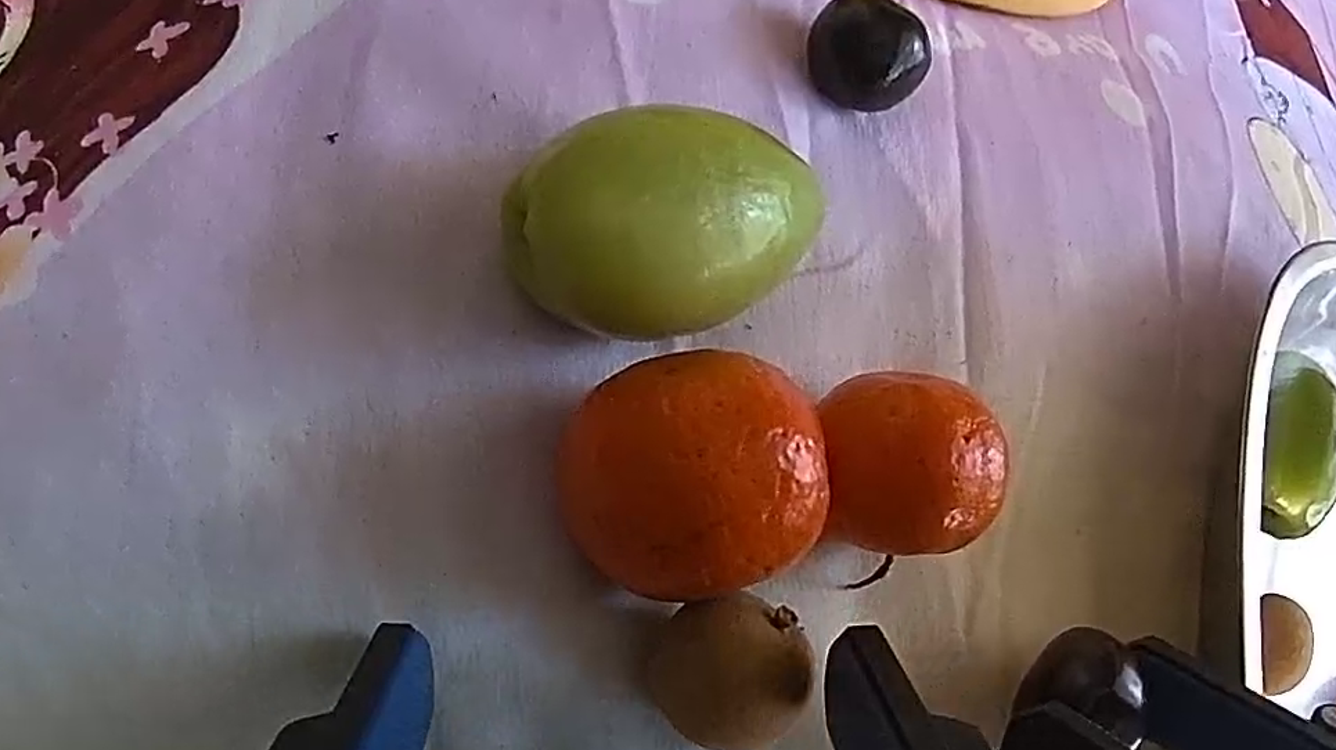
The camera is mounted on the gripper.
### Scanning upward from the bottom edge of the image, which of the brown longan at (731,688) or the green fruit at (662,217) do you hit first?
the brown longan

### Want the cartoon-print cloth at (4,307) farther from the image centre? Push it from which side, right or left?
right

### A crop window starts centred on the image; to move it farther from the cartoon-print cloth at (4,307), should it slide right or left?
right

